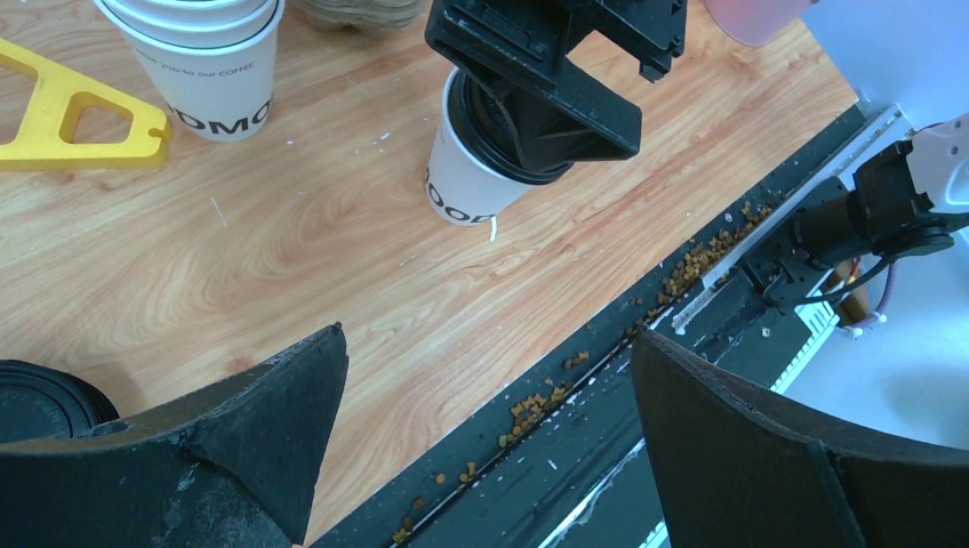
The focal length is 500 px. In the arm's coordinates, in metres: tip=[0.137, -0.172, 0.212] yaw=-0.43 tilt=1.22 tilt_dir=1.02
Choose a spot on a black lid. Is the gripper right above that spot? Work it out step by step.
Black lid: at (51, 405)
Where the gripper would land: (391, 391)
Gap right in the picture ≈ -0.168 m
Gap up in the picture ≈ -0.017 m
Picture right, in the arm's axes = (cos(yaw), sin(yaw)) = (cos(-0.43), sin(-0.43)) = (0.909, -0.417)
Picture up, in the arm's axes = (-sin(yaw), cos(yaw)) = (0.417, 0.909)
Move = gap right · picture right + gap up · picture up = -0.168 · (0.909, -0.417) + (-0.017) · (0.417, 0.909) = (-0.160, 0.055) m
Target = tip + move = (0.137, -0.172) + (-0.160, 0.055) = (-0.023, -0.117) m
Length of the move = √((-0.160)² + 0.055²) = 0.169 m
Lined up (within 0.02 m)? 0.169 ≥ 0.02, so no
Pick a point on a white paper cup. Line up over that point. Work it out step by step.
White paper cup: at (213, 82)
Where the gripper would land: (391, 391)
Gap right in the picture ≈ -0.121 m
Gap up in the picture ≈ 0.155 m
Picture right, in the arm's axes = (cos(yaw), sin(yaw)) = (cos(-0.43), sin(-0.43)) = (0.909, -0.417)
Picture up, in the arm's axes = (-sin(yaw), cos(yaw)) = (0.417, 0.909)
Move = gap right · picture right + gap up · picture up = -0.121 · (0.909, -0.417) + 0.155 · (0.417, 0.909) = (-0.045, 0.191) m
Target = tip + move = (0.137, -0.172) + (-0.045, 0.191) = (0.092, 0.019) m
Length of the move = √((-0.045)² + 0.191²) = 0.196 m
Lined up already (within 0.02 m)? 0.196 ≥ 0.02, so no
